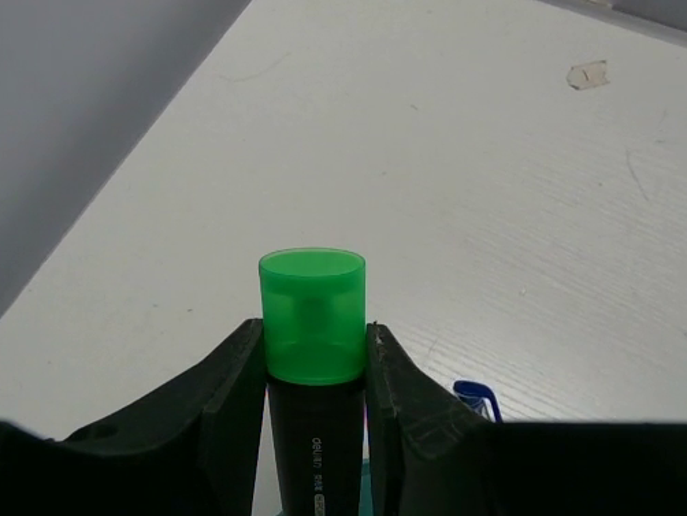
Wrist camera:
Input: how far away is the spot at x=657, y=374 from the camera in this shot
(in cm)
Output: ~29.9 centimetres
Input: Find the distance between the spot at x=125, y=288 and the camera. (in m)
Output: ~0.357 metres
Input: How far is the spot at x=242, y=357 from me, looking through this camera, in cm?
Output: ~11.2 centimetres
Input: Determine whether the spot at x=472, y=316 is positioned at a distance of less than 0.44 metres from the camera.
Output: Yes
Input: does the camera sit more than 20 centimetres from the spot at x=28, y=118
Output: Yes
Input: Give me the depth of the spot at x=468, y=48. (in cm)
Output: ~40.3 centimetres
